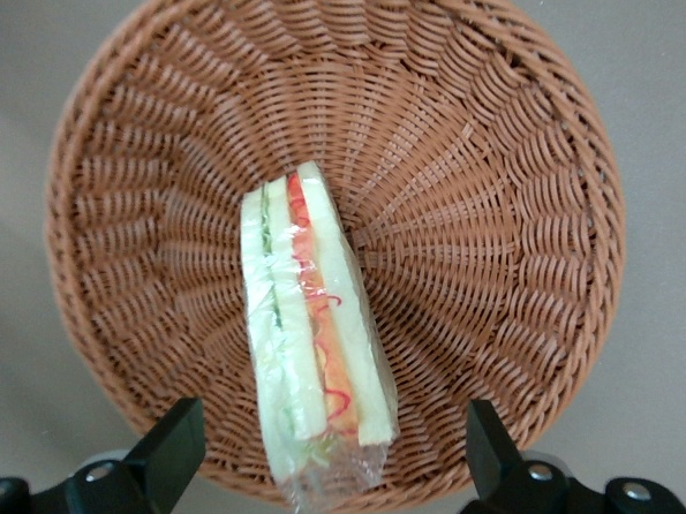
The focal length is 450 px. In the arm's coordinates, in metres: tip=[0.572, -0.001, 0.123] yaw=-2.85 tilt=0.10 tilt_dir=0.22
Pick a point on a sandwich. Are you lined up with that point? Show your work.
Sandwich: at (310, 344)
Spot straight below the gripper: (342, 394)
Error right in the image ≈ -0.015 m
Error up in the image ≈ 0.016 m
Image right, in the arm's axes = (cos(yaw), sin(yaw)) = (cos(-2.85), sin(-2.85)) = (-0.958, -0.287)
Image up, in the arm's axes = (-sin(yaw), cos(yaw)) = (0.287, -0.958)
Move = error right × image right + error up × image up = -0.015 × (-0.958, -0.287) + 0.016 × (0.287, -0.958) = (0.019, -0.011) m
New position = tip + move = (0.572, -0.001) + (0.019, -0.011) = (0.591, -0.012) m
Distance to move = √(0.019² + (-0.011)²) = 0.022 m
Lined up (within 0.02 m)? 0.022 ≥ 0.02, so no
